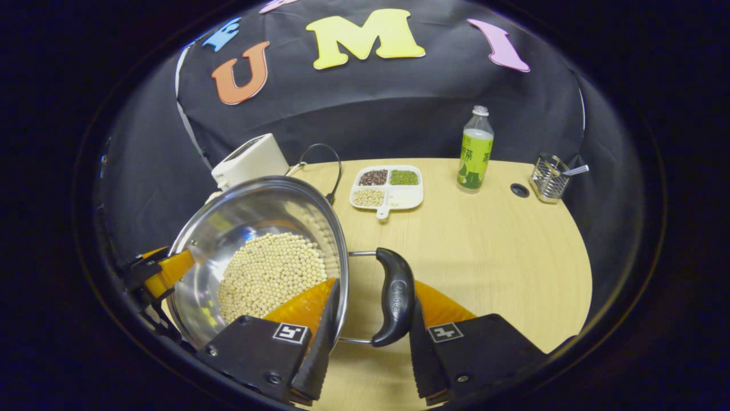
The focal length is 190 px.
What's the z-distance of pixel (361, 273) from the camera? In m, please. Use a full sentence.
Along the camera's viewing axis, pixel (361, 273) is 0.28 meters out.
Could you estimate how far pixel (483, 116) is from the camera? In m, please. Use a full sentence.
In this image, the depth of pixel (483, 116) is roughly 0.24 meters.
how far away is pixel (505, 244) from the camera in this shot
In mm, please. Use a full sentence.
Seen from the camera, pixel (505, 244) lies at a depth of 254 millimeters.
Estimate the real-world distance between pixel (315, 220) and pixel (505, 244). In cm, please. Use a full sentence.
Going straight from pixel (315, 220) to pixel (505, 244) covers 32 centimeters.
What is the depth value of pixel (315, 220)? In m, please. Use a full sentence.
Relative to the camera, pixel (315, 220) sits at a depth of 0.19 meters.
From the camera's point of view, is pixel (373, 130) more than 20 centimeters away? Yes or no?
yes
